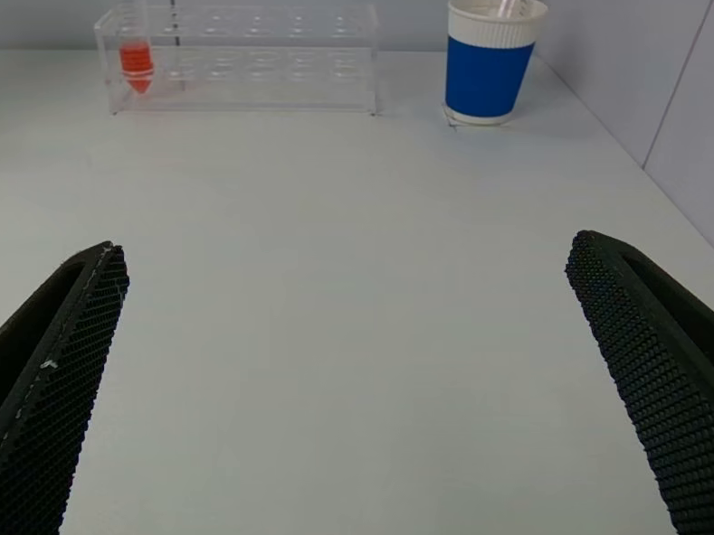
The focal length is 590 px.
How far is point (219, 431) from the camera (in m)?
0.260
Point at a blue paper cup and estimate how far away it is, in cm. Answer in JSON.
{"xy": [492, 42], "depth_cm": 45.2}
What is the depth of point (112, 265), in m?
0.122
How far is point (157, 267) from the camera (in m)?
0.350
